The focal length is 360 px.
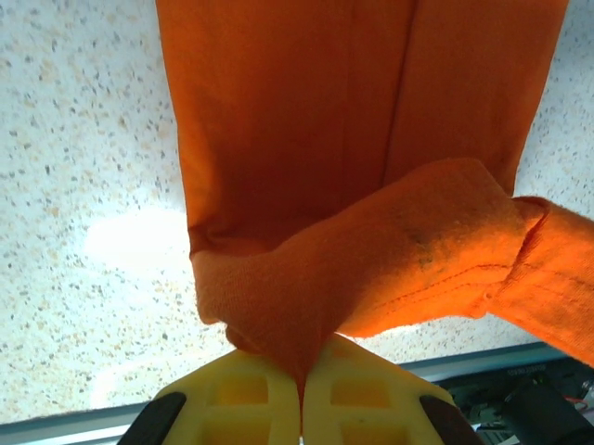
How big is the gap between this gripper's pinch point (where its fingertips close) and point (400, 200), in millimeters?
52

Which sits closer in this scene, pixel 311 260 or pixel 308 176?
pixel 311 260

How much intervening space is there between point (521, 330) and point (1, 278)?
42.0 cm

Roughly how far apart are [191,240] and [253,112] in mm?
79

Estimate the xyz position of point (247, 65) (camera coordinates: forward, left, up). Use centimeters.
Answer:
(18.3, 2.5, 8.0)

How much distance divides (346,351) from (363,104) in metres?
0.163

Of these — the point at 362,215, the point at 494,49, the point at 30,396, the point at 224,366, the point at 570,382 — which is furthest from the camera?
the point at 570,382

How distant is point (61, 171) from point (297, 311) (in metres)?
0.178

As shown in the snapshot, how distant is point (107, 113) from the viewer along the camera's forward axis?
18.4 cm

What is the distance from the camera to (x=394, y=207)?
104 mm

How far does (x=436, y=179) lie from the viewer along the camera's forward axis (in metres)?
0.110

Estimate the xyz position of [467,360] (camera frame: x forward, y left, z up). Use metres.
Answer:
(0.354, -0.168, -0.137)

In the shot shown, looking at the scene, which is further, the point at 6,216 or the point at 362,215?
the point at 6,216

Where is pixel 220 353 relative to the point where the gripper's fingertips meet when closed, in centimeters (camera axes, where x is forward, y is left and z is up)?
(18.0, 5.9, -6.6)

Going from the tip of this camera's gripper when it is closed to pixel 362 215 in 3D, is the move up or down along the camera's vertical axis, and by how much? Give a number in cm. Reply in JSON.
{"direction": "up", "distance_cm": 3.6}

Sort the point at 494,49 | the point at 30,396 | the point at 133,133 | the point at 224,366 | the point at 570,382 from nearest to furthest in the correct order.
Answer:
the point at 224,366 → the point at 133,133 → the point at 494,49 → the point at 30,396 → the point at 570,382

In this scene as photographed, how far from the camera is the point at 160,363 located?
10.38 inches

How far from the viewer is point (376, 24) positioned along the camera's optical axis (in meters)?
0.191

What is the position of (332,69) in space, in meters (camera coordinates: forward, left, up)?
(0.195, -0.019, 0.082)

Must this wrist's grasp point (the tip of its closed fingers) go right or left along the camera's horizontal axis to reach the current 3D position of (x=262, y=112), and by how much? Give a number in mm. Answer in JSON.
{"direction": "left", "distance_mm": 20}

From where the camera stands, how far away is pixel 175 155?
0.661ft

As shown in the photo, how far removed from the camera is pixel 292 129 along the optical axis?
0.203m

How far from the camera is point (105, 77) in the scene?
17.7cm

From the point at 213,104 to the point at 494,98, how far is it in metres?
0.175

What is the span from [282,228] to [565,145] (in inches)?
8.61

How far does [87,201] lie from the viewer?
0.201 m

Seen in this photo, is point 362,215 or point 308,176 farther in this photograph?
point 308,176
